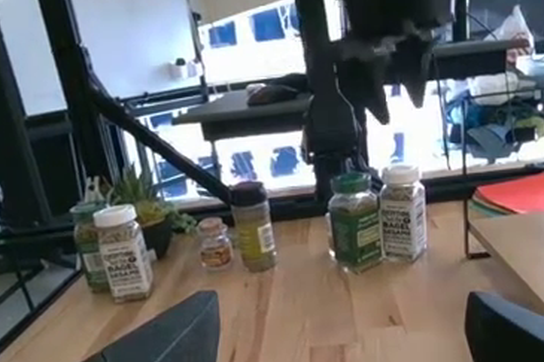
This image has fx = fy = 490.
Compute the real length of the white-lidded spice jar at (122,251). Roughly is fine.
approx. 11 centimeters
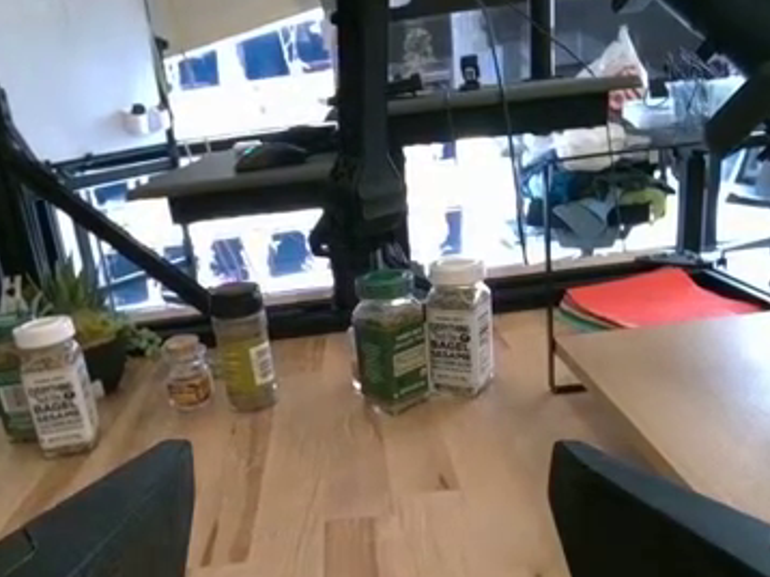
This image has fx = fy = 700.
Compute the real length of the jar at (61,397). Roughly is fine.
approx. 11 centimeters
